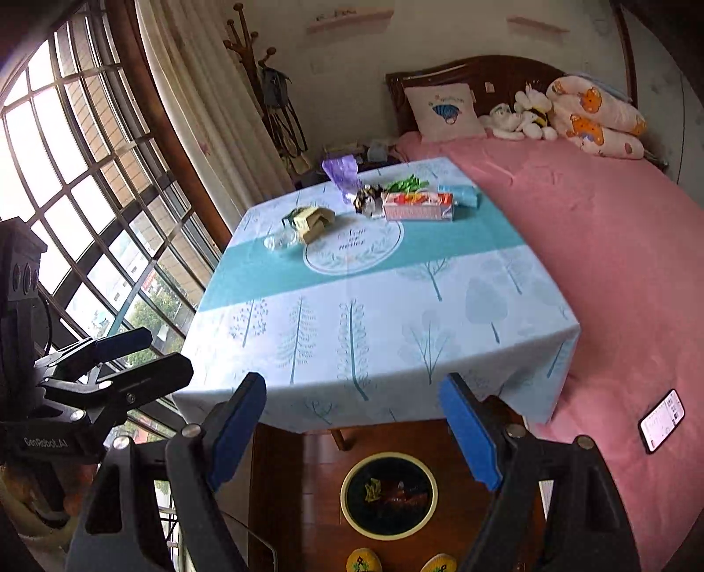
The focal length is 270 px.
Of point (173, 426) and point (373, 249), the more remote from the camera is point (173, 426).
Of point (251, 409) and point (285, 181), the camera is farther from point (285, 181).
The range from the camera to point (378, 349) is 33.9 cm.
